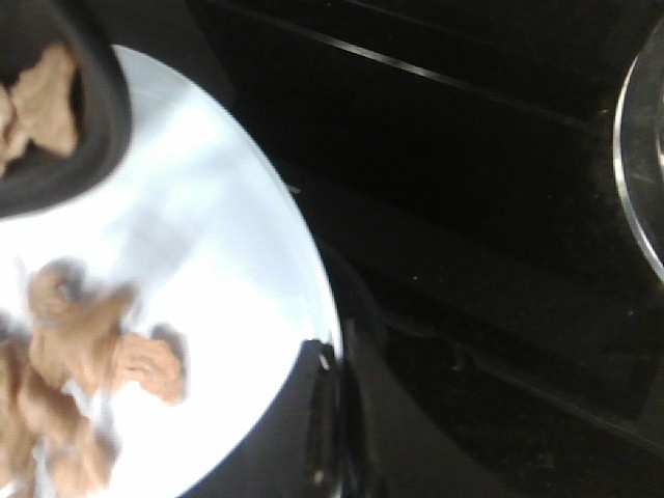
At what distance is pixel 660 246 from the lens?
0.611 ft

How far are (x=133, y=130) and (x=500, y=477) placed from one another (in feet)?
0.55

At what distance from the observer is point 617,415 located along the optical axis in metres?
0.18

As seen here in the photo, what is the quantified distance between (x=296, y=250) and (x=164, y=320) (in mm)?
45

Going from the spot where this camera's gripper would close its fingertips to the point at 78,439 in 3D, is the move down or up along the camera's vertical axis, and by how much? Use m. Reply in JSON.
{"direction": "down", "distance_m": 0.022}

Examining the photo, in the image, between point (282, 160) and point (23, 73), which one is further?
point (282, 160)

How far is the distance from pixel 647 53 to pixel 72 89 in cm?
20.6

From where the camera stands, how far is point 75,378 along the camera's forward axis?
13.8cm

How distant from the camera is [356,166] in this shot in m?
0.22

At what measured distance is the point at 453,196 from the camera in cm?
21.0

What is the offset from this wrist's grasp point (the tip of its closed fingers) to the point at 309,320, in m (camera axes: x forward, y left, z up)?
(0.003, 0.007, 0.012)

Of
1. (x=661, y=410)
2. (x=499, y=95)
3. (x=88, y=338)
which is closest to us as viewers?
(x=88, y=338)

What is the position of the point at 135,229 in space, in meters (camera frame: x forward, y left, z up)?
(0.139, 0.052, 0.002)

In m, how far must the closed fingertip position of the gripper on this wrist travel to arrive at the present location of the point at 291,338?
0.02

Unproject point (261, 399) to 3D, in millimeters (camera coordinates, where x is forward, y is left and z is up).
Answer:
(126, 16, -40)

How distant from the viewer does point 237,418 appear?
0.13 meters

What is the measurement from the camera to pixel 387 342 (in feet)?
0.66

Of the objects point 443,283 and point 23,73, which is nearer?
point 23,73

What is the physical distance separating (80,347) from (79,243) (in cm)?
2.9

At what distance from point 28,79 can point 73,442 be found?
92 millimetres

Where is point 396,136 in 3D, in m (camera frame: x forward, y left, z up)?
(0.219, -0.029, 0.043)

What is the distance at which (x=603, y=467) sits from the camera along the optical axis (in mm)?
181

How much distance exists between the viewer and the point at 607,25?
218mm

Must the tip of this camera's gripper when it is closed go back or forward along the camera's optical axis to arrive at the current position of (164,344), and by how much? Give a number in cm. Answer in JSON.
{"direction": "forward", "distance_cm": 1.9}

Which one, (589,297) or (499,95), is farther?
(499,95)

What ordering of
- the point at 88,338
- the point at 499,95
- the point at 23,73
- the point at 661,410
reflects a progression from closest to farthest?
1. the point at 23,73
2. the point at 88,338
3. the point at 661,410
4. the point at 499,95

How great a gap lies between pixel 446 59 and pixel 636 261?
0.367 ft
